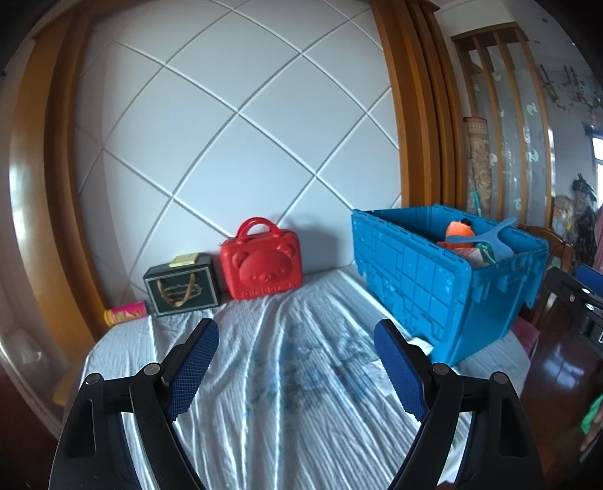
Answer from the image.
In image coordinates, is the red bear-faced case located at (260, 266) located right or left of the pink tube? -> right
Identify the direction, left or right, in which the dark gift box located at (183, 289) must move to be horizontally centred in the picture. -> right
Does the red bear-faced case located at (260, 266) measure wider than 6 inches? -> yep
